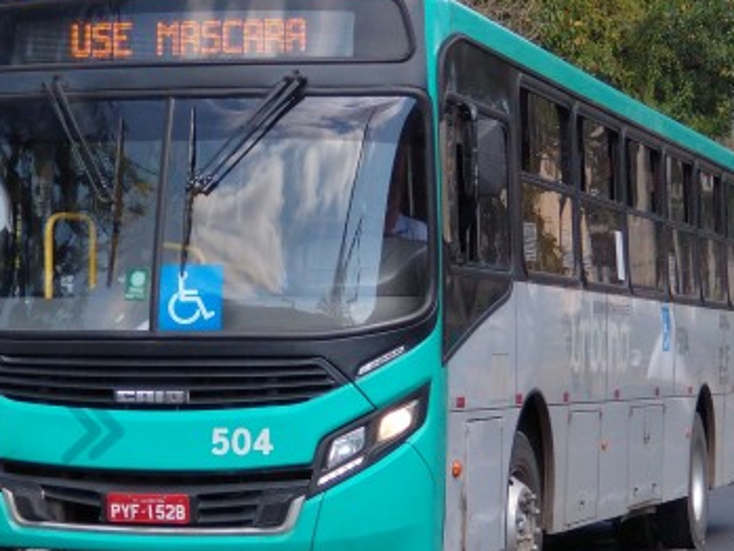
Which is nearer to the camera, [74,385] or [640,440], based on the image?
[74,385]

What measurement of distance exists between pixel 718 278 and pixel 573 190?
580cm

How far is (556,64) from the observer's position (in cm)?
1405

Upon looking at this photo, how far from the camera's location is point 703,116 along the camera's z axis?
4501cm

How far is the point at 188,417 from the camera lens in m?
10.6

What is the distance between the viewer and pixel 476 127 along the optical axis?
11.8m

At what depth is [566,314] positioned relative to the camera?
13.8 m

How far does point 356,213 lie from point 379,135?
1.40 ft

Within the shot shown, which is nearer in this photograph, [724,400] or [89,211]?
[89,211]

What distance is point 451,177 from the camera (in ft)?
37.1

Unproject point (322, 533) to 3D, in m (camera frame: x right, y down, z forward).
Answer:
(-0.21, 1.20, 10.56)

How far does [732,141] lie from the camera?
153 ft

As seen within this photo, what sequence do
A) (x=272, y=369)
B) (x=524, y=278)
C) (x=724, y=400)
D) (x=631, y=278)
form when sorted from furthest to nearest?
(x=724, y=400) → (x=631, y=278) → (x=524, y=278) → (x=272, y=369)

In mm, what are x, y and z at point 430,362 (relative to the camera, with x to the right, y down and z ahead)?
(303, 419, 10851)

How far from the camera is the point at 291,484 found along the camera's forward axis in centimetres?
1059

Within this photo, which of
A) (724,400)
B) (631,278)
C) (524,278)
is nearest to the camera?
(524,278)

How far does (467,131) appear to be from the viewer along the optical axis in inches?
458

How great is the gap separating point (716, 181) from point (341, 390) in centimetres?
967

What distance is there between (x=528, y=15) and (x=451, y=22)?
22.3 meters

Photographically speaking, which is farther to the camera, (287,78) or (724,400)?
(724,400)

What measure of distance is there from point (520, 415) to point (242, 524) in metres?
2.48

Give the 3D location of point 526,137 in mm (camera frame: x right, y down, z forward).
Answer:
(933, -804, 13144)

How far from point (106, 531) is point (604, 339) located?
508 centimetres
